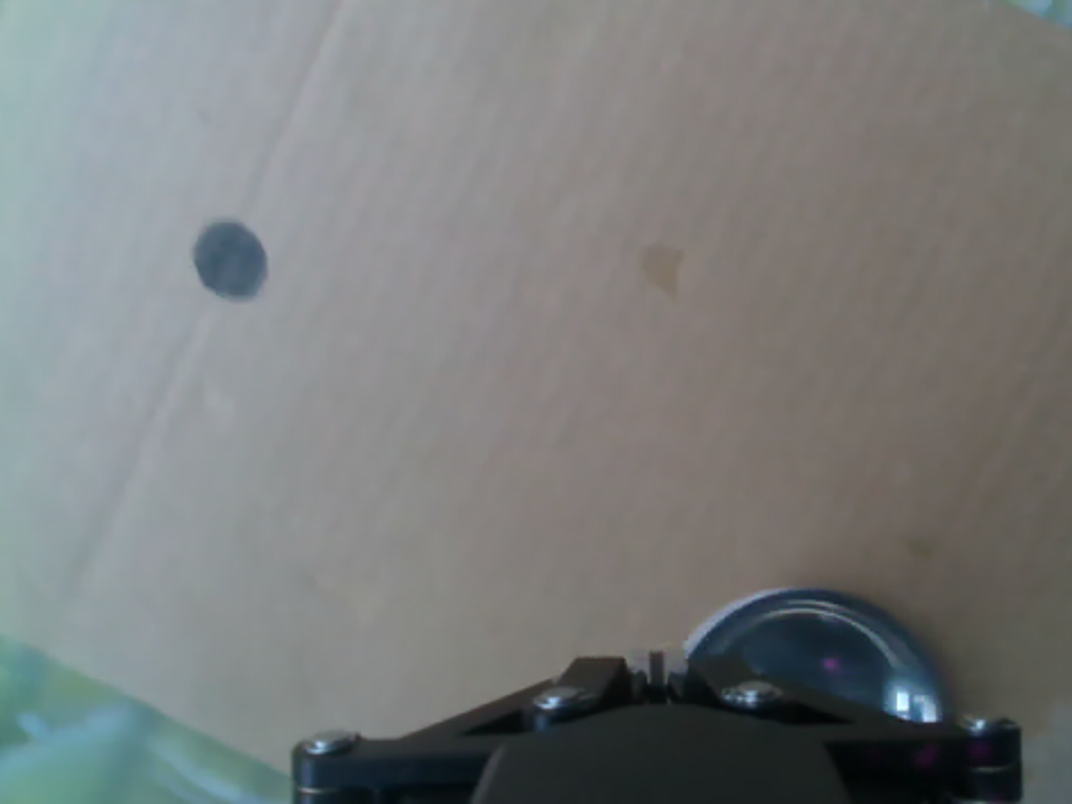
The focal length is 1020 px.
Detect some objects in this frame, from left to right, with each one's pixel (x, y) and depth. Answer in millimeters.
- dark gray round disc: [228, 257], 264 mm
- dark gray round disc: [846, 646], 271 mm

